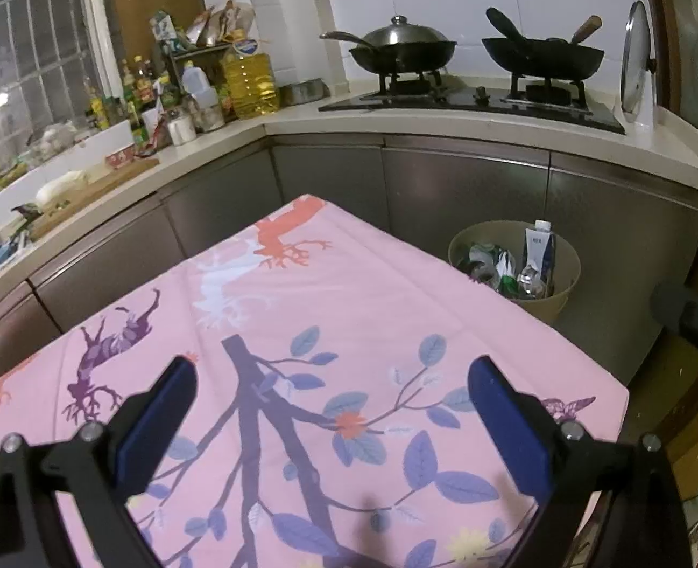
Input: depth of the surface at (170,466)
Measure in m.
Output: 0.245
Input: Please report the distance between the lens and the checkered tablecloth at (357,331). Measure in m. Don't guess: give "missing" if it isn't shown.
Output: missing
